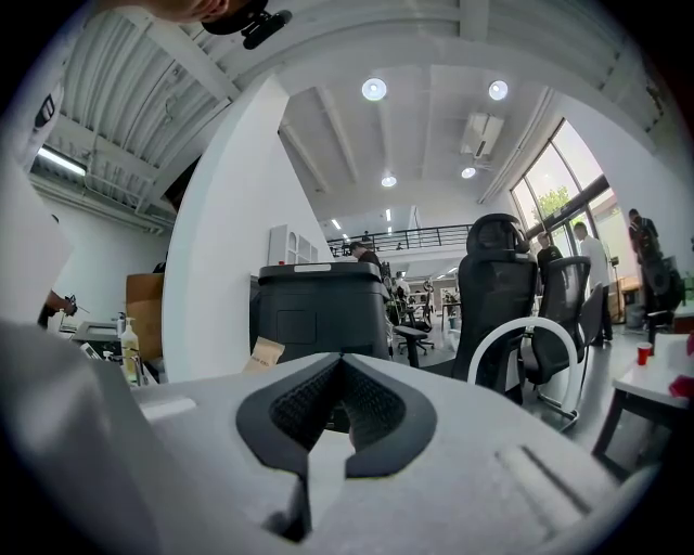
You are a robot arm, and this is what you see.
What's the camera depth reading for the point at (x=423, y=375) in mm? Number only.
76
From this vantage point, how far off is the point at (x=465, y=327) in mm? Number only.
459
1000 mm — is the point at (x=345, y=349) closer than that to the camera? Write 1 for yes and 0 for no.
1
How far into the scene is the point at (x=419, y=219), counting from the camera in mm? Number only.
5292
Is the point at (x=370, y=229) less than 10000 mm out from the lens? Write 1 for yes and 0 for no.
1
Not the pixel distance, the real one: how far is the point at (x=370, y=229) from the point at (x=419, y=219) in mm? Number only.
1874
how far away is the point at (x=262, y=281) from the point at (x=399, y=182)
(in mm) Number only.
6227
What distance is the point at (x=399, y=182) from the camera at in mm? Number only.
5289
